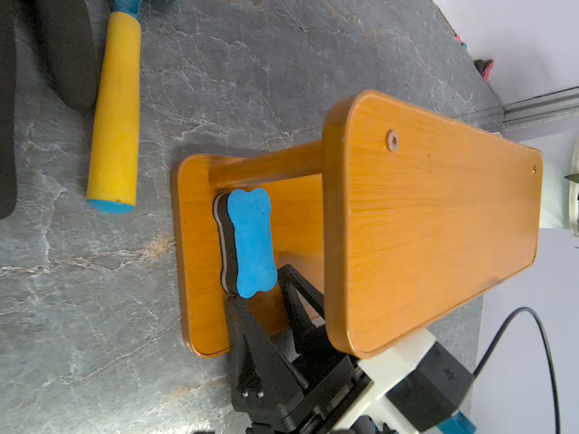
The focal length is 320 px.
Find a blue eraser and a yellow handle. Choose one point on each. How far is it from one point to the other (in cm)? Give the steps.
Blue eraser: pixel (241, 209), depth ~ 21.9 cm
Yellow handle: pixel (116, 129), depth ~ 17.5 cm
Offset across the image ~ 7.3 cm
Depth offset = 21.9 - 17.5 = 4.4 cm
Total distance = sqrt(offset across the image**2 + depth offset**2) = sqrt(7.3**2 + 4.4**2) = 8.5 cm
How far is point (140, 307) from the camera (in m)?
0.21
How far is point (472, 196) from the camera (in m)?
0.21
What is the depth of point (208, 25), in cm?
22.9
